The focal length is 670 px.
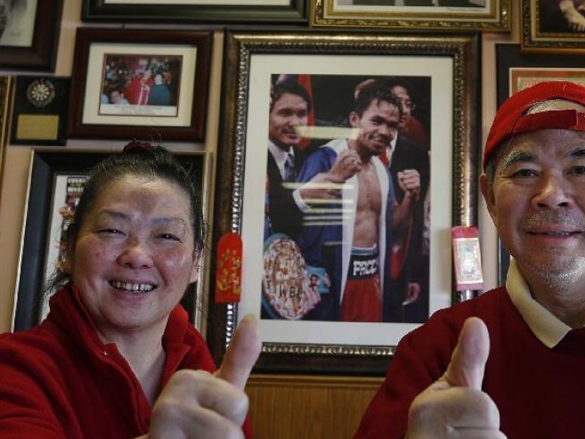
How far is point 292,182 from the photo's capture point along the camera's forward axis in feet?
8.16

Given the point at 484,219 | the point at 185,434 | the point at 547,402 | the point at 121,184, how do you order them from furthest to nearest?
the point at 484,219, the point at 121,184, the point at 547,402, the point at 185,434

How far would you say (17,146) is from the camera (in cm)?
269

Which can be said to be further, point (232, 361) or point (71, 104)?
point (71, 104)

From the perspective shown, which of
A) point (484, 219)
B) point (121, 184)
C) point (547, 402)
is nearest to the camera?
point (547, 402)

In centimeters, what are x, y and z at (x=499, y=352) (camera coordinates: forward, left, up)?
(109, -34, -22)

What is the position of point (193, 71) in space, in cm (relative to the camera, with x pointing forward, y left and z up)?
(262, 38, 57)

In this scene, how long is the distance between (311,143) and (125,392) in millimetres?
1458

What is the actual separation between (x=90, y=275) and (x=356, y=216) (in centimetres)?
132

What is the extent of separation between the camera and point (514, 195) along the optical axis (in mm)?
1089

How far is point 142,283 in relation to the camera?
1.28 m

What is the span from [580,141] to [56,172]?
210cm

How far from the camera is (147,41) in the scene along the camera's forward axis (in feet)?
8.75

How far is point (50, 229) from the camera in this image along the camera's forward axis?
2616 millimetres

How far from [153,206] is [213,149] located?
130 centimetres

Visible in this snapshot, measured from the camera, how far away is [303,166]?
98.1 inches

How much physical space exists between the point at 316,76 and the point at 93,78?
2.83 feet

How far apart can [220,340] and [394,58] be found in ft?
4.02

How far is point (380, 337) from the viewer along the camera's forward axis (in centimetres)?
237

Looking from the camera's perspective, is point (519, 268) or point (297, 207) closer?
point (519, 268)

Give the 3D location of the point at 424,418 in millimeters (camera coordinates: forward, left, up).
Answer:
(736, -146, -221)

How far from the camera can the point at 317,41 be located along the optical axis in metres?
2.55

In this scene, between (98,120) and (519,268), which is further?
(98,120)
